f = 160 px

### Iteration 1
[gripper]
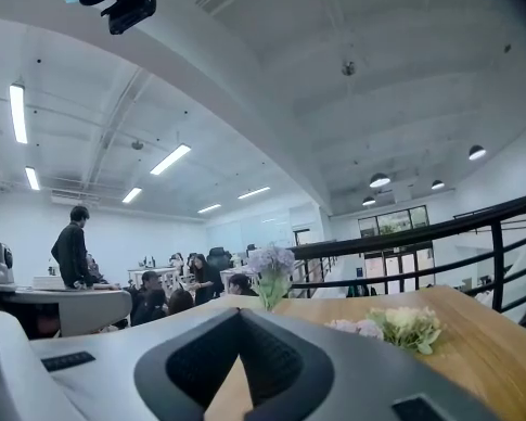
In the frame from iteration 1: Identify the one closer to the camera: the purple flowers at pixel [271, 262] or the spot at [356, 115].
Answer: the purple flowers at pixel [271, 262]
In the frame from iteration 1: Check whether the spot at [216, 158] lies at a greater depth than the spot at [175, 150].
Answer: yes

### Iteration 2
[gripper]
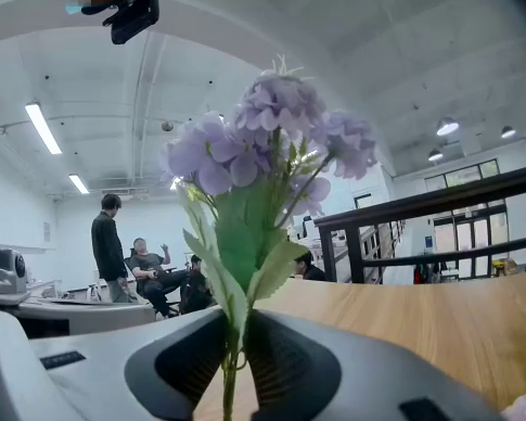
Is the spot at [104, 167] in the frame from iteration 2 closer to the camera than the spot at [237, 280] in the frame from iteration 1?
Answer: no
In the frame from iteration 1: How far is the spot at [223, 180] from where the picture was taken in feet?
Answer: 18.5 feet
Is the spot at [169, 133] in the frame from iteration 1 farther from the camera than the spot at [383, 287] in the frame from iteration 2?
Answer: yes
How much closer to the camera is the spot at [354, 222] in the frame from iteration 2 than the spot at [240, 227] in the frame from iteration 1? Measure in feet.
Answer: 17.2 feet
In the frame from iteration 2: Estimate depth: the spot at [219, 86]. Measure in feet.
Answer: 8.1 feet
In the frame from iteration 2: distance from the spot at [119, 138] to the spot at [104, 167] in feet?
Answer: 4.5 feet
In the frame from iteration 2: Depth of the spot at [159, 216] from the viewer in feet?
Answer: 16.7 feet
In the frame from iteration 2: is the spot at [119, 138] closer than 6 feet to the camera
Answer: no
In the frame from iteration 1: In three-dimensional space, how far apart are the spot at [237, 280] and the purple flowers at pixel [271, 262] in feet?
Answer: 4.8 feet
